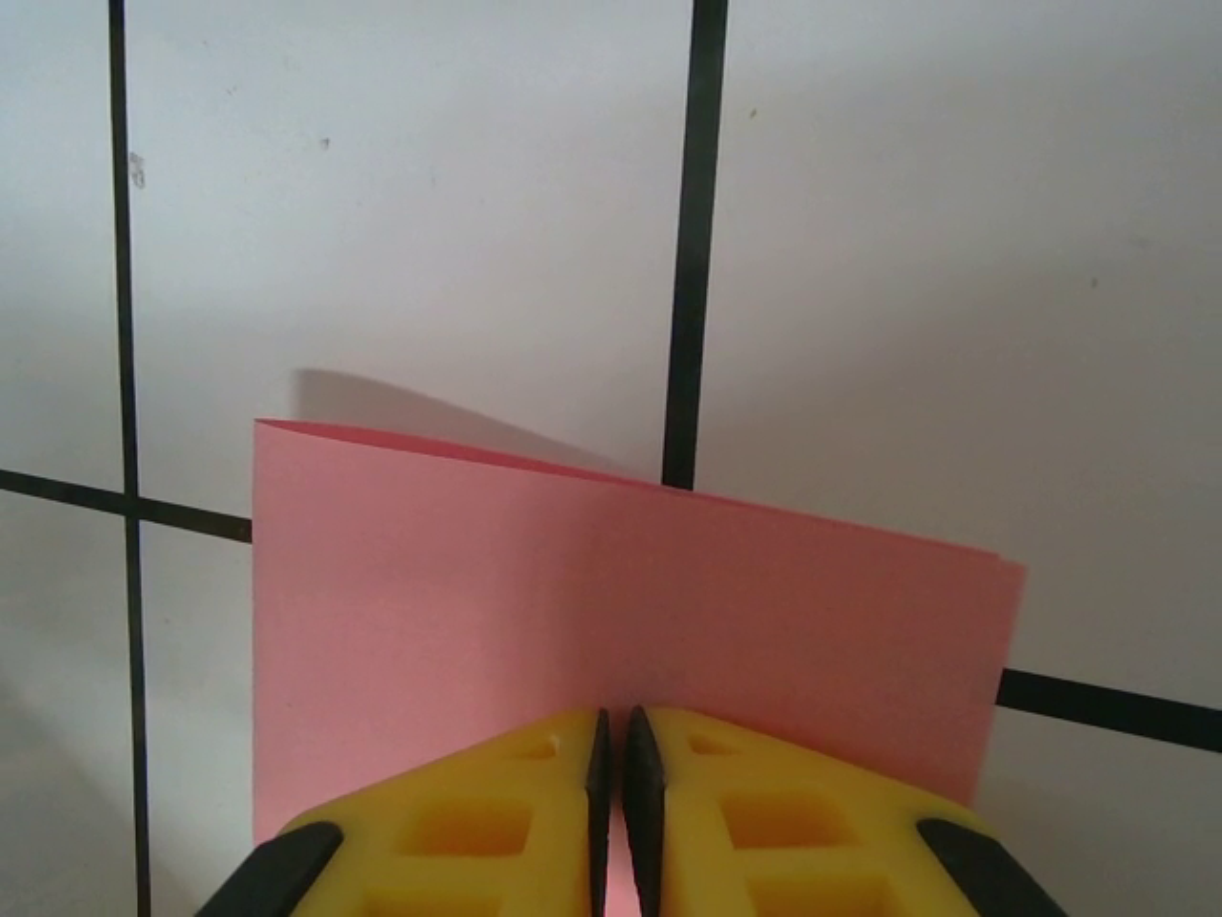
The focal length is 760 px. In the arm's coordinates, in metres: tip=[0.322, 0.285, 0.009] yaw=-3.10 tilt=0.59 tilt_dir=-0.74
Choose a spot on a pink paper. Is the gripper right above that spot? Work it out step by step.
Pink paper: at (455, 593)
Spot straight below the gripper: (627, 745)
Error right in the picture ≈ -0.019 m
Error up in the picture ≈ 0.020 m
Picture right, in the arm's axes = (cos(yaw), sin(yaw)) = (cos(-3.10), sin(-3.10)) = (-0.999, -0.042)
Picture up, in the arm's axes = (-sin(yaw), cos(yaw)) = (0.042, -0.999)
Move = error right × picture right + error up × picture up = -0.019 × (-0.999, -0.042) + 0.020 × (0.042, -0.999) = (0.020, -0.019) m
Goal = tip + move = (0.322, 0.285) + (0.020, -0.019) = (0.342, 0.266) m
Length of the move = √(0.020² + (-0.019)²) = 0.028 m
Lined up (within 0.02 m)? 0.028 ≥ 0.02, so no
